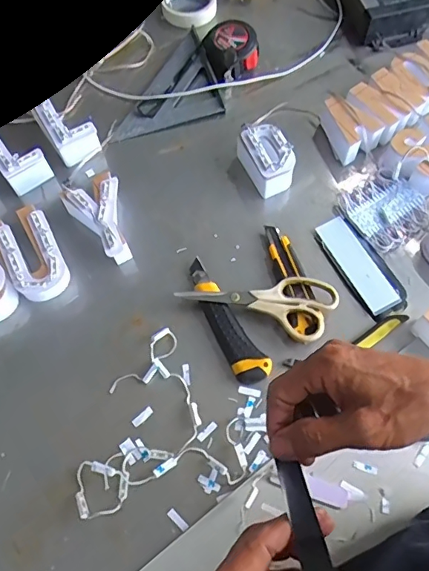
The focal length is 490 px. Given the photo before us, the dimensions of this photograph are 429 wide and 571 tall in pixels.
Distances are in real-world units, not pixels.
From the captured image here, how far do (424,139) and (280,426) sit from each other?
48.1 cm

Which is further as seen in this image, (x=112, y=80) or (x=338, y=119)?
(x=112, y=80)

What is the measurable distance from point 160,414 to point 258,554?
269 mm

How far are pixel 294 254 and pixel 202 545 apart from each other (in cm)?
34.1

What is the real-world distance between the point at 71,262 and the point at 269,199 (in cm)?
27.9

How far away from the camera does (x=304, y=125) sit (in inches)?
27.83

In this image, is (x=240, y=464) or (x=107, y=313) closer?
(x=240, y=464)

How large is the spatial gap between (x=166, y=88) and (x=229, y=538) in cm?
61.0

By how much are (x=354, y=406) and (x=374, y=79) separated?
551mm

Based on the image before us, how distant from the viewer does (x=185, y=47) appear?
0.776 metres

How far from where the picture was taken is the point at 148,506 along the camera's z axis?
52.2cm

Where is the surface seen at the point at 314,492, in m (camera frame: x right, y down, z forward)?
(0.104, 0.215, 0.518)

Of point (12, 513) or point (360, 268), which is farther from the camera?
point (360, 268)

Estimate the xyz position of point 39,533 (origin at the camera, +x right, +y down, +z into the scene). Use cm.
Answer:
(-17.9, 25.5, 51.8)

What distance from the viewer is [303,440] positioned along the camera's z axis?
1.040ft

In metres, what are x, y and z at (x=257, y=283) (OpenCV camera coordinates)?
(0.053, -0.002, 0.615)

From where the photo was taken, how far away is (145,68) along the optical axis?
0.784 metres

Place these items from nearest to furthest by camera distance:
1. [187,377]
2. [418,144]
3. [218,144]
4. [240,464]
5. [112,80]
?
[240,464] → [187,377] → [418,144] → [218,144] → [112,80]

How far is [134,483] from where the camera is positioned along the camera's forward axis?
0.529 meters

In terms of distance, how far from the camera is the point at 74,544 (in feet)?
1.682

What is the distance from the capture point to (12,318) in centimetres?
62.6

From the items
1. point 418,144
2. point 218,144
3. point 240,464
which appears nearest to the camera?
point 240,464

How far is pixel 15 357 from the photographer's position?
1.962ft
